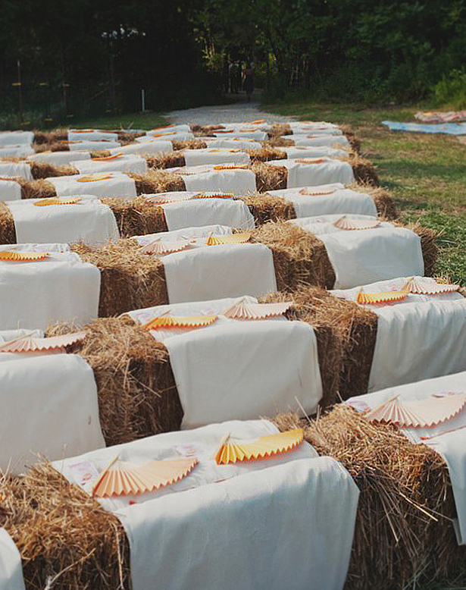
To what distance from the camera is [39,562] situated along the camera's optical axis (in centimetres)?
174

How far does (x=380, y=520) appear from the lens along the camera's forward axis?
2.13m

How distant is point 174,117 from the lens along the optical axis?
2030cm

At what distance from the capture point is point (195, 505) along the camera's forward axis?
190 cm

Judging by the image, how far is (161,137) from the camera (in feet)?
27.4

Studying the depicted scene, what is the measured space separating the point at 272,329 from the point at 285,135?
654cm

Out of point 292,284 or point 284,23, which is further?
point 284,23

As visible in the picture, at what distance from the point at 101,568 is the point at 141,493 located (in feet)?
0.74

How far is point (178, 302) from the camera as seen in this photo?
12.1ft

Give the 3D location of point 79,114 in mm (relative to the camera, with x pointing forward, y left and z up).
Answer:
(20250, 4076, 4769)

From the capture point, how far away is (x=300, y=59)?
2406 centimetres

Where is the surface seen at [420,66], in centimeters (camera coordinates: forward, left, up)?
(2030, -497, 607)

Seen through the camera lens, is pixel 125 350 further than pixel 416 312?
No

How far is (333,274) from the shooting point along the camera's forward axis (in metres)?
4.10

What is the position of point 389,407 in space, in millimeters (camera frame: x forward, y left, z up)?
(2426, -495, -357)

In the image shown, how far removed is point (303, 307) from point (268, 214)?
5.85ft

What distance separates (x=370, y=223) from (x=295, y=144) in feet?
12.2

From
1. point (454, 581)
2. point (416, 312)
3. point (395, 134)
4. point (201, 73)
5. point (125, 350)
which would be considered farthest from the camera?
point (201, 73)

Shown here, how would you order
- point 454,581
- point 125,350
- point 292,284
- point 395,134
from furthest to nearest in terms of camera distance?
point 395,134 > point 292,284 > point 125,350 > point 454,581

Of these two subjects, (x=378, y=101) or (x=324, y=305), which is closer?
(x=324, y=305)

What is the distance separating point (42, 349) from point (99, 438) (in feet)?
1.24

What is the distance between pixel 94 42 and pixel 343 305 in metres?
21.3

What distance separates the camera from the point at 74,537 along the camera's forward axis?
5.82 ft
